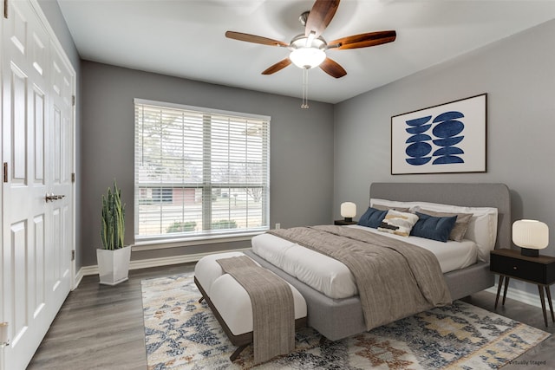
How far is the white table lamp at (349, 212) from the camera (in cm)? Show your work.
Opposite edges: (348, 201), (348, 222)
True size: about 32.2 cm
Size in the image = 222 - 201 = 21 px
Focal length: about 280 px
Depth = focal length * true size / size in the image = 280 * 32.2 / 21 = 429.3 cm
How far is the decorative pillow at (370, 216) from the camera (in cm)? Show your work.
Opposite edges: (357, 224), (387, 211)
True size: about 43.2 cm
Size in the image = sqrt((387 - 357)^2 + (224 - 211)^2) = 33 px
Depth = focal length * true size / size in the image = 280 * 43.2 / 33 = 366.5 cm
